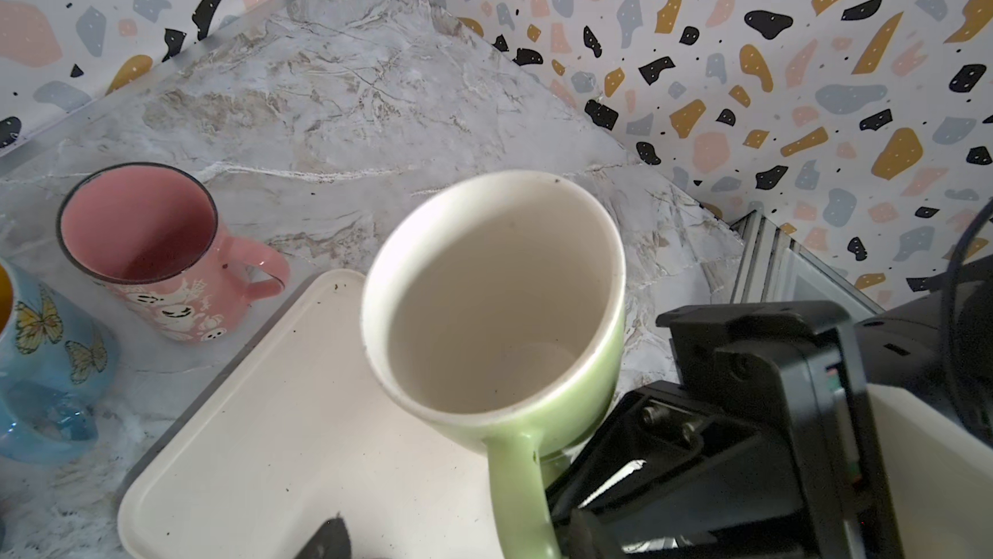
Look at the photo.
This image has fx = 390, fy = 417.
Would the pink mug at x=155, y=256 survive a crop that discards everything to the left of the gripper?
no
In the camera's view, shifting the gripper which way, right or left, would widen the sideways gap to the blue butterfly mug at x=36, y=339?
right
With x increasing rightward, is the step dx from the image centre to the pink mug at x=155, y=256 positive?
no
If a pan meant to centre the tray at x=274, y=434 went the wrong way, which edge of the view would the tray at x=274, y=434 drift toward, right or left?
left
